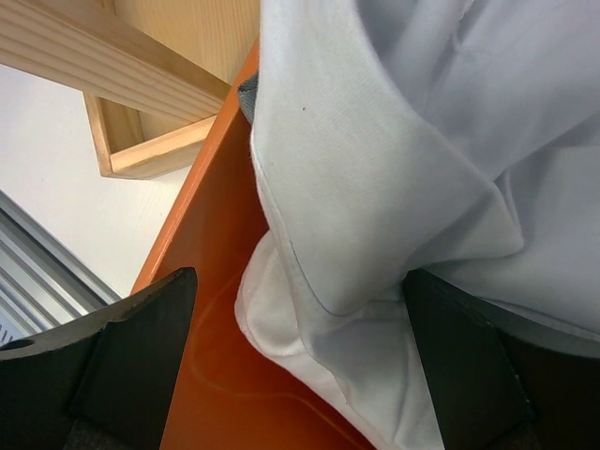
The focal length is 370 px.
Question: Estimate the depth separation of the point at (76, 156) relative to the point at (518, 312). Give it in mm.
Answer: around 283mm

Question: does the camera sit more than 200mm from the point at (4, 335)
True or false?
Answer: true

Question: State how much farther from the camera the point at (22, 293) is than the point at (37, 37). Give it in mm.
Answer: around 288mm

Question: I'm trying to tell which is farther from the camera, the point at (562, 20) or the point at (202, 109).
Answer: the point at (202, 109)

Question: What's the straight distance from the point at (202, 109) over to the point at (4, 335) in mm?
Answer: around 416mm

